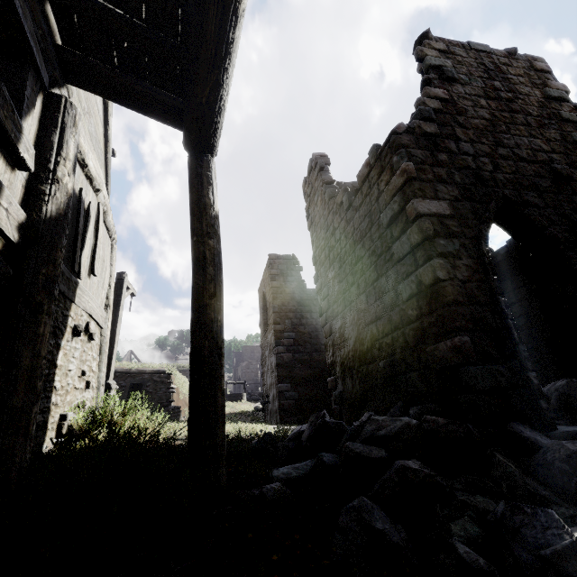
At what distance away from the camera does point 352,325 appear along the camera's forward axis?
25.4 ft

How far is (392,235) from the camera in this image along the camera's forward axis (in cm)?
591

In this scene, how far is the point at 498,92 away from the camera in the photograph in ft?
24.1

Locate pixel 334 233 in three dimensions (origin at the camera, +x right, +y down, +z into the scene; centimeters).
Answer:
(146, -174, 907)

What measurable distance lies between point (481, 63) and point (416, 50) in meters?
2.00

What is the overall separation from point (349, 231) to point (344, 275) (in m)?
1.25

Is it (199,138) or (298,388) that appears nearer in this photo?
(199,138)

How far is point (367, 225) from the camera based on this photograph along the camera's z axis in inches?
275

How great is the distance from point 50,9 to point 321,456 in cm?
646

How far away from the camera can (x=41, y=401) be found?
4.06 metres

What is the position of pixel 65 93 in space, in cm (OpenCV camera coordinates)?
(-326, -285, 422)

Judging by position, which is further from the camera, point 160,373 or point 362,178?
point 160,373

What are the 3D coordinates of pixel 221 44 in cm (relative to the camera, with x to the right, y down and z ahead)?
(-72, -262, 310)

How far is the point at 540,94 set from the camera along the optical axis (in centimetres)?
774

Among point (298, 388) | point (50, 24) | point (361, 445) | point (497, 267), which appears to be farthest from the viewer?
point (298, 388)

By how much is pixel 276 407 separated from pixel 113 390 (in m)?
9.62

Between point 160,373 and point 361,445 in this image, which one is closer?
point 361,445

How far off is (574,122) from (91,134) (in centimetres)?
1163

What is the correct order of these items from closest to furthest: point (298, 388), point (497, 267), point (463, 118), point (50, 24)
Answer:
point (50, 24) < point (463, 118) < point (497, 267) < point (298, 388)

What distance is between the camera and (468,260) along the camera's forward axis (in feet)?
15.9

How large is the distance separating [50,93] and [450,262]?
6364mm

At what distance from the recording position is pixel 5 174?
2.99 meters

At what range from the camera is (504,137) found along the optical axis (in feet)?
21.5
